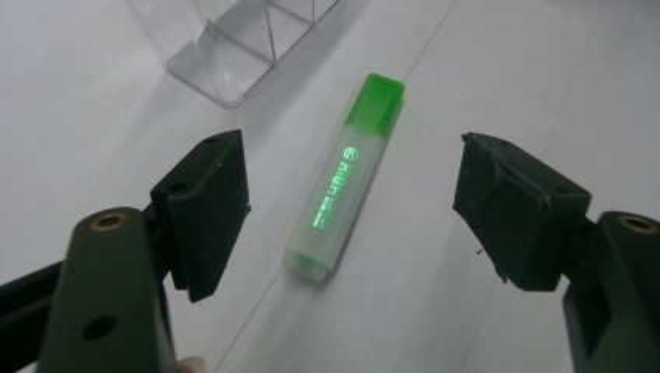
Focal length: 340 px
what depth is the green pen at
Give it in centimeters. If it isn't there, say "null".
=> about 16.9 centimeters
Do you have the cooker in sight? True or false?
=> false
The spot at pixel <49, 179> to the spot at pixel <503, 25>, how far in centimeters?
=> about 29.7 centimeters
